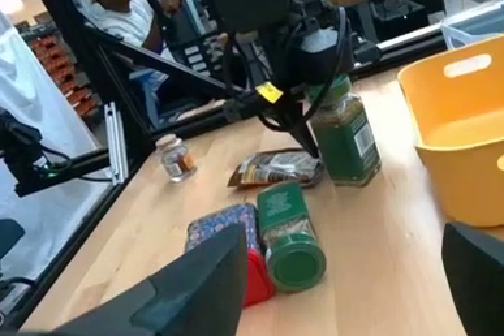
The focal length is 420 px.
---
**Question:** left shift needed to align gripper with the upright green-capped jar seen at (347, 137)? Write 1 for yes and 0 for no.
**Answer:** 0

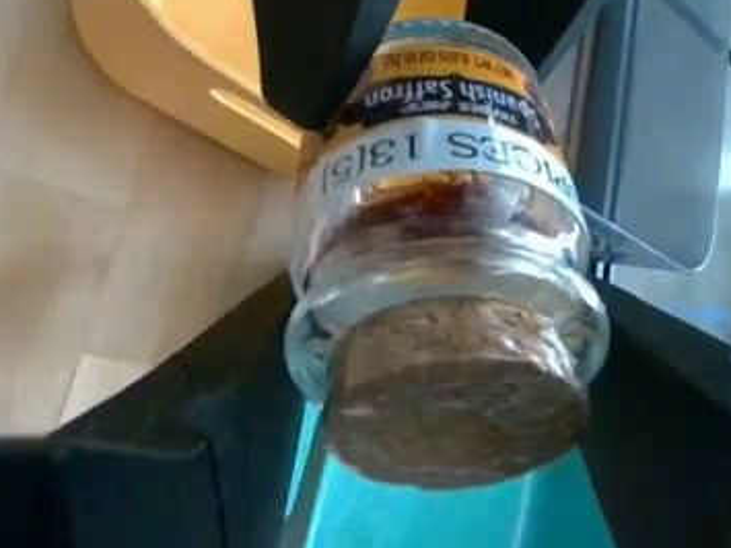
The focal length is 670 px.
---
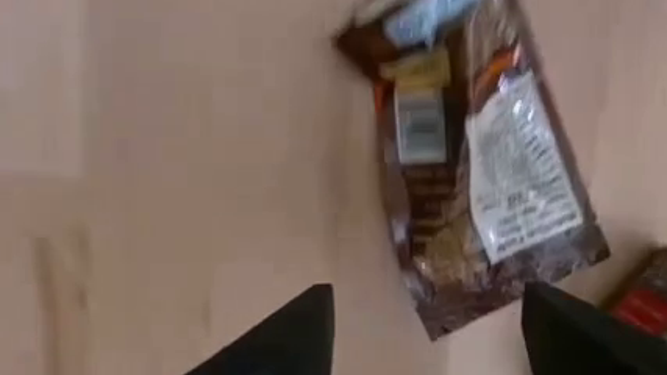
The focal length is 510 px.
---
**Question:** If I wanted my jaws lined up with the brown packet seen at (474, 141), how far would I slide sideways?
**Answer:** In the left-right direction, the brown packet seen at (474, 141) is displaced from the claw by 21 mm right.

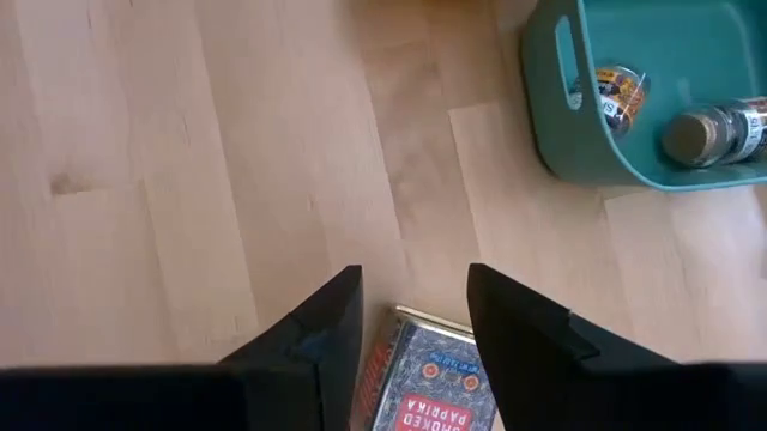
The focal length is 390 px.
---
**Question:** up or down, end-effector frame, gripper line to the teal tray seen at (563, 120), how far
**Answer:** Aligning the fingers with the teal tray seen at (563, 120), as seen in the wrist camera, takes a vertical move of 30 mm up.

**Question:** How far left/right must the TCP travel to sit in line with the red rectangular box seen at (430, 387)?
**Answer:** The arm's lateral step to align the jaws with the red rectangular box seen at (430, 387) is 15 mm right.

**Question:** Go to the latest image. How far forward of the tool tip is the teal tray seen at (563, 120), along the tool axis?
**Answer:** Only counting the approach direction, the teal tray seen at (563, 120) is forward of the fingertip plane by 122 mm.

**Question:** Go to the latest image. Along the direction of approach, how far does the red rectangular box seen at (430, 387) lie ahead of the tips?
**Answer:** The forward offset of the red rectangular box seen at (430, 387) from the gripper's fingertips along the gripper's axis is 53 mm.

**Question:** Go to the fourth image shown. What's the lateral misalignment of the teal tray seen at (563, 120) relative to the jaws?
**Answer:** Lining my fingers up with the teal tray seen at (563, 120) takes a sideways move of 91 mm right.

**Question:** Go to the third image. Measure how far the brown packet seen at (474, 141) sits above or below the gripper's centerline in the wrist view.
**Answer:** In the end effector frame, the vertical misalignment between the approach axis and the brown packet seen at (474, 141) is 19 mm up.

